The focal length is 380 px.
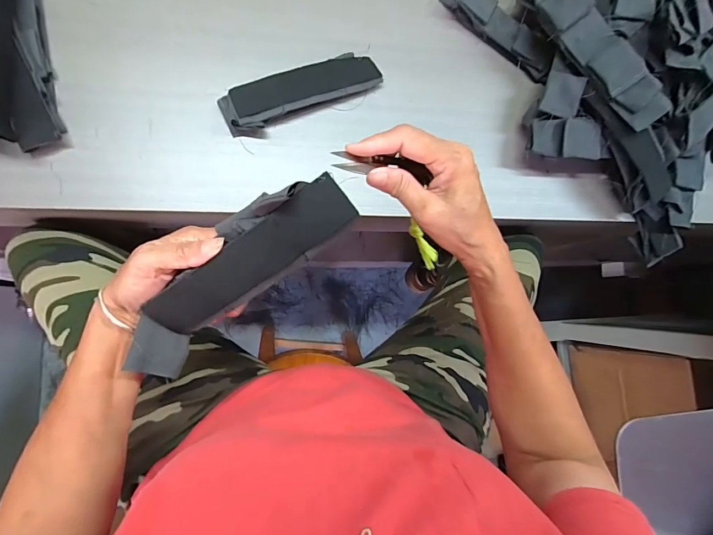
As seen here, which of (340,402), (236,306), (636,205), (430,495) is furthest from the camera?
(636,205)

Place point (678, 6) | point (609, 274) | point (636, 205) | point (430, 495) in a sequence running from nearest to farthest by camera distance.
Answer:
point (430, 495), point (678, 6), point (636, 205), point (609, 274)

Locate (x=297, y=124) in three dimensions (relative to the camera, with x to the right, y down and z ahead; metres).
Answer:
(-0.073, -0.175, 0.464)

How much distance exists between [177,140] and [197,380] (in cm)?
28.4

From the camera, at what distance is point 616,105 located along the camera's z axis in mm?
443

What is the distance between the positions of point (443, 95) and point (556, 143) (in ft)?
0.53

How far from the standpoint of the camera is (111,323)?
30.7cm

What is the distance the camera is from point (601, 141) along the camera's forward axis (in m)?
0.47

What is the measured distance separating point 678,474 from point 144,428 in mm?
577

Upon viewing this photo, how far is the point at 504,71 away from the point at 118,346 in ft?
1.81

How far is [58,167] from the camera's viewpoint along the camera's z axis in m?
0.42

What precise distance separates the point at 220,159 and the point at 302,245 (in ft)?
0.76

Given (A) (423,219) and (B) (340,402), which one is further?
(B) (340,402)

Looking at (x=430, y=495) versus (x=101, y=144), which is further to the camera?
(x=101, y=144)

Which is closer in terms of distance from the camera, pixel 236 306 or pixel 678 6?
pixel 236 306

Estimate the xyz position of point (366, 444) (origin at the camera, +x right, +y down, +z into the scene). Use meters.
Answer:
(0.007, 0.131, 0.280)

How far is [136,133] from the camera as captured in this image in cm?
43.5

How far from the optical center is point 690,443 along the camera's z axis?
40.3 centimetres

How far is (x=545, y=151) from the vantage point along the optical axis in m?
0.47

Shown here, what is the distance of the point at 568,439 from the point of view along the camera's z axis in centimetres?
31.6

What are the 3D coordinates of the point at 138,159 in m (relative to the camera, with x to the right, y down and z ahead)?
(-0.250, -0.124, 0.433)

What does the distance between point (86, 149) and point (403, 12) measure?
0.43 metres

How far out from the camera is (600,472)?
30.9 centimetres
